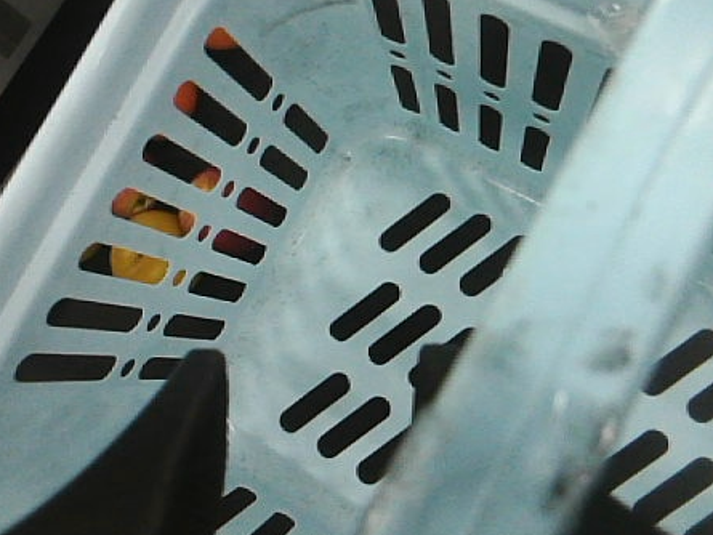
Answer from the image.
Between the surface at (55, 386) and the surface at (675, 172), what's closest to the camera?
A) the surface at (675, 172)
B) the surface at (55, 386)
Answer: A
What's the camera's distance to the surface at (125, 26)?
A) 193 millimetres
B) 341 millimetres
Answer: A
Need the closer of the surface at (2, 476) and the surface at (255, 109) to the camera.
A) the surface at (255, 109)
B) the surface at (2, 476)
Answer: B
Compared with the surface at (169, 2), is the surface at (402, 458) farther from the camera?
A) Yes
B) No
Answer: B
